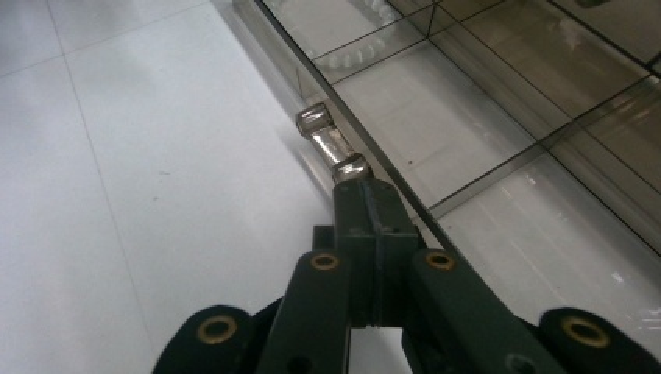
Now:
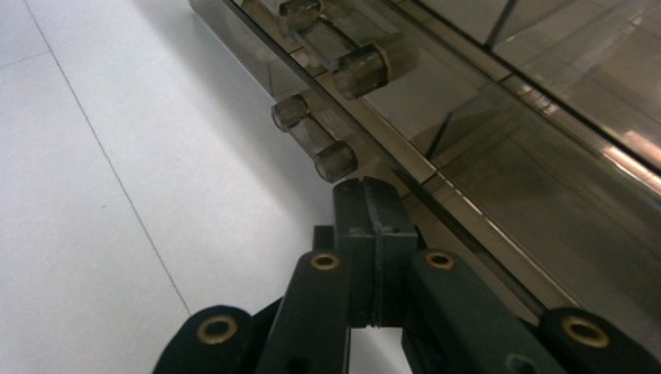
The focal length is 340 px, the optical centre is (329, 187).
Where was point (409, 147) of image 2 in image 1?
moved
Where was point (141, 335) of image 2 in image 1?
hidden
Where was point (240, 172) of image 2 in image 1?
[421, 93]
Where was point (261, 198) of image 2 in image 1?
[443, 115]
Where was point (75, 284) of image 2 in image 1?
[298, 170]
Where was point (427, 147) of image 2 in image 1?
moved
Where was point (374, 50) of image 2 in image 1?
moved
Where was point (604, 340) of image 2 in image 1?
on the gripper
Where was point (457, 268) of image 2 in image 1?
on the gripper
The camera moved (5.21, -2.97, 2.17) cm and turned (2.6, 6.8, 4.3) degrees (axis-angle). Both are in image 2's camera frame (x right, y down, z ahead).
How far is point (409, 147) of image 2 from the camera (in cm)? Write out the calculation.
In image 1: it moved, so can't triangulate
Depth by eye ≈ 7.9 cm
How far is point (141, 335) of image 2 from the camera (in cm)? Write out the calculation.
In image 1: hidden, so can't triangulate
Depth by eye ≈ 9.8 cm
